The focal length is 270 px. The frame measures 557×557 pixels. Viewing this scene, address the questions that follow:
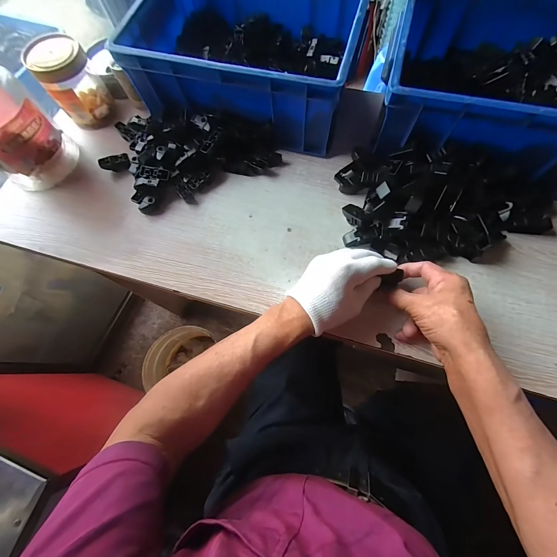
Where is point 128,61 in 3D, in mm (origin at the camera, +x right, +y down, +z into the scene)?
(-216, -312, 382)

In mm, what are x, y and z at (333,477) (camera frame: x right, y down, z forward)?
(66, 241, 322)

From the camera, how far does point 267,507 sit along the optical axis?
28.9 cm

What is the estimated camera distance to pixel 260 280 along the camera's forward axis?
15.24 inches

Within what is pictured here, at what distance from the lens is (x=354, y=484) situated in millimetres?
312

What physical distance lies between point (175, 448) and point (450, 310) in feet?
1.081

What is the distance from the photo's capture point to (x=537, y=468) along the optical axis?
217mm

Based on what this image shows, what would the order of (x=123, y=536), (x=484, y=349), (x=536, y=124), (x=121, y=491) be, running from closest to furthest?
(x=123, y=536) < (x=121, y=491) < (x=484, y=349) < (x=536, y=124)

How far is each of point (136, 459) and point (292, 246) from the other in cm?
31.2

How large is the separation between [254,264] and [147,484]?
0.274 m

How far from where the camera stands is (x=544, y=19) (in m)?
0.403

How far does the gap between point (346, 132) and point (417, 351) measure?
368 mm

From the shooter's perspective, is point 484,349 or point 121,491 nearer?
point 121,491

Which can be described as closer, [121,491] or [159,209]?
[121,491]

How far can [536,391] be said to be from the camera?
0.327 meters

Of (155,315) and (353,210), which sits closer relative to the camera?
(353,210)

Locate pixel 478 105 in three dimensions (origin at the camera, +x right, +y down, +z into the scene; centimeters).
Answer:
(23.9, -20.7, 31.8)

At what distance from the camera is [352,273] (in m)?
0.300

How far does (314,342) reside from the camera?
57.7cm

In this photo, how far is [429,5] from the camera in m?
0.431

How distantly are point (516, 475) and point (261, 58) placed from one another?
664 millimetres

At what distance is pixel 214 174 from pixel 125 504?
0.419m

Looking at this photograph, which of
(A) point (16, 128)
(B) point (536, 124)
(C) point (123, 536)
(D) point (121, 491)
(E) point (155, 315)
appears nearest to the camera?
(C) point (123, 536)
